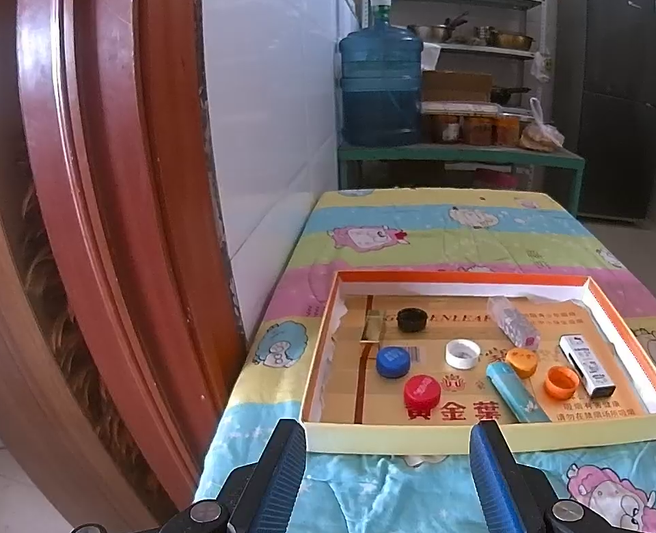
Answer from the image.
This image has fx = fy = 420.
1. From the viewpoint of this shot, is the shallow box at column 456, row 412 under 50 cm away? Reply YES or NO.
YES
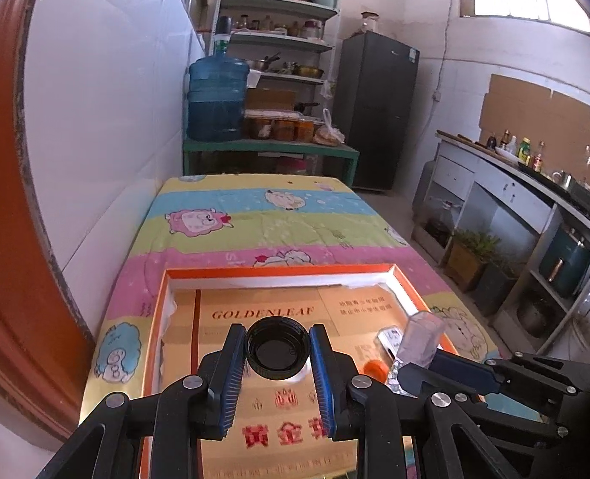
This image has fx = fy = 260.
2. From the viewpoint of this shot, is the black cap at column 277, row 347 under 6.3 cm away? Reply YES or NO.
NO
